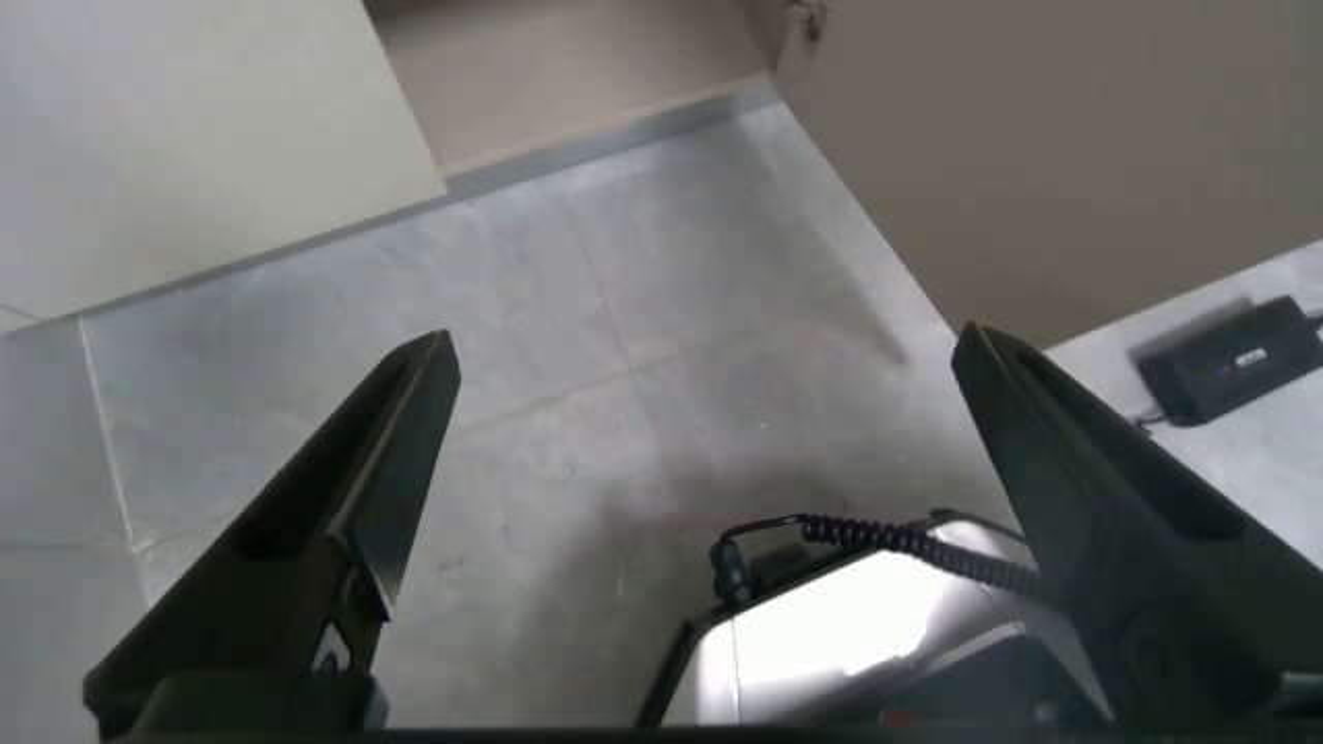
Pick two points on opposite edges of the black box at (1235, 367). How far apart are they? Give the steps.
Real size ≈ 9.1 cm
Opposite edges: (1217, 325), (1250, 400)
Size in pixels = √((1250 − 1217)² + (400 − 325)²) = 82 px
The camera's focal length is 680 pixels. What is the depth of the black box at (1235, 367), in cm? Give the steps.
Distance from the camera = focal length × real size / size in pixels = 680 × 9.1 / 82 = 75.5 cm
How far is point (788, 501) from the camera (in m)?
0.725
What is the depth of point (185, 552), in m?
0.653
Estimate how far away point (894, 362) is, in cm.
75.4
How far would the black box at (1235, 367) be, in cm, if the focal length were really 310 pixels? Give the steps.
Distance from the camera = focal length × real size / size in pixels = 310 × 9.1 / 82 = 34.4 cm
